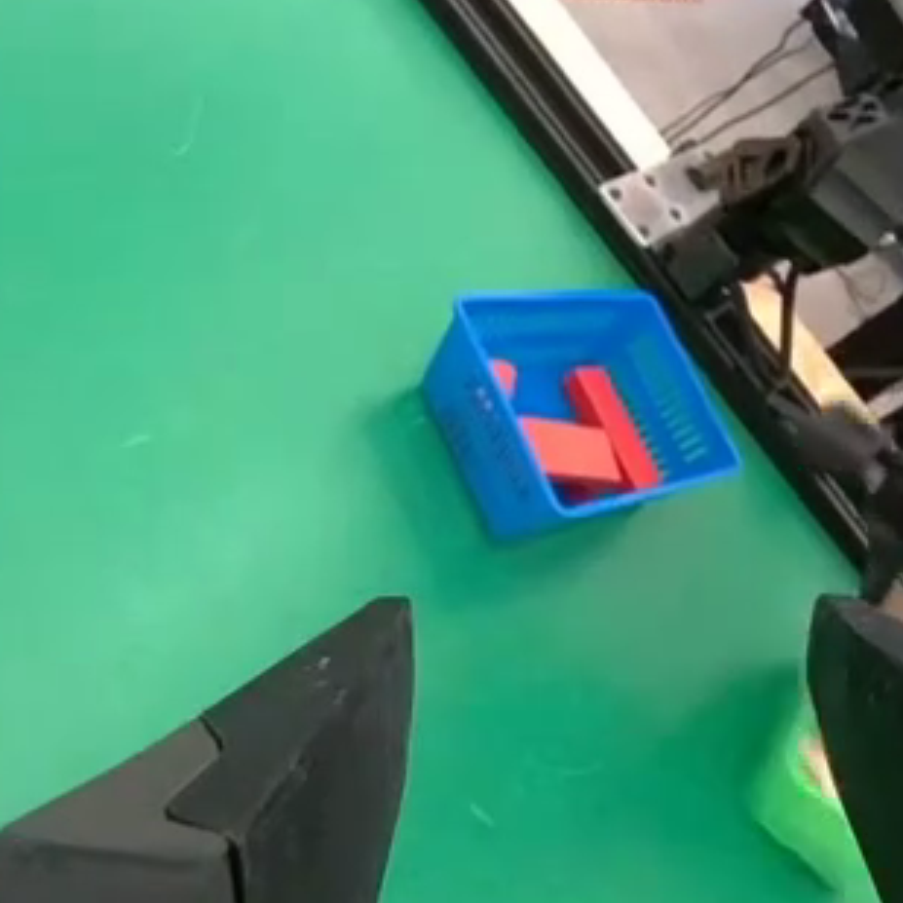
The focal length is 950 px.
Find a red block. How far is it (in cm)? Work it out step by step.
Location: (591, 393)
Endpoints: (578, 368), (642, 487)
Span in the image = √((642 − 578)² + (487 − 368)²) = 135 px
True span ≈ 7.3 cm
Distance from the camera = focal length × true span ÷ span in the image = 950 × 7.3 ÷ 135 = 51.4 cm
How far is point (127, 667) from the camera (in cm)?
31.3
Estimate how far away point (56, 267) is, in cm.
36.6
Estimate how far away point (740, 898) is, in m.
0.432
